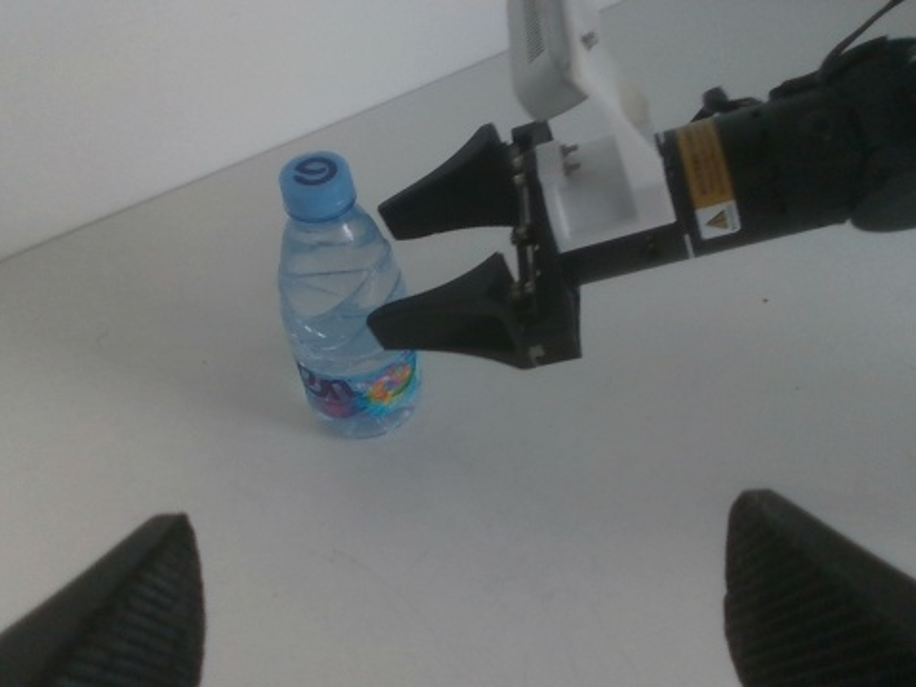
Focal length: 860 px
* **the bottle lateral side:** left
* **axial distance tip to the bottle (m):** 0.30
